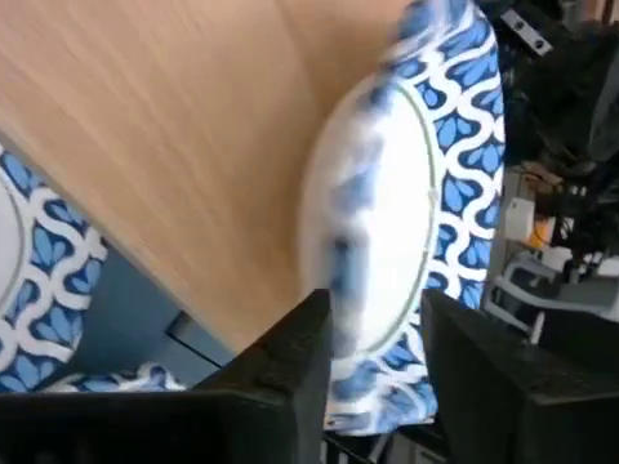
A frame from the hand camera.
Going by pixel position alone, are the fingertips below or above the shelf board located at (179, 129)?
below
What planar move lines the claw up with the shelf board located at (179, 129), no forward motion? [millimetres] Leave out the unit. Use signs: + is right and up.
-56, +43
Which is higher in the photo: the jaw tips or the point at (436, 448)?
the jaw tips
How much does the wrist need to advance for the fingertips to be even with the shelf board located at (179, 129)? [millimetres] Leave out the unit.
27
